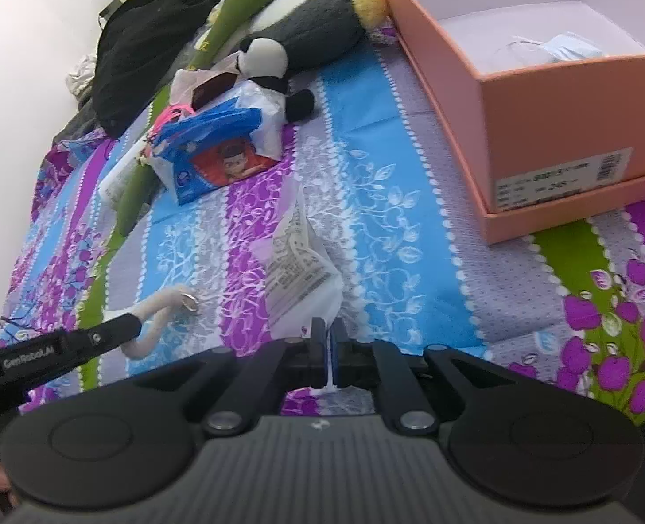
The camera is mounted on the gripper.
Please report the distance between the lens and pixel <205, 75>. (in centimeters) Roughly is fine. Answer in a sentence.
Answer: The depth of pixel <205, 75> is 34 cm.
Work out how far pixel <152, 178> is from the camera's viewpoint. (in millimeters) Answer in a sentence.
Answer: Pixel <152, 178> appears at a camera distance of 377 mm.
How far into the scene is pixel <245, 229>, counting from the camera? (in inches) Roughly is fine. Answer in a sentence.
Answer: The estimated depth of pixel <245, 229> from the camera is 11 in.
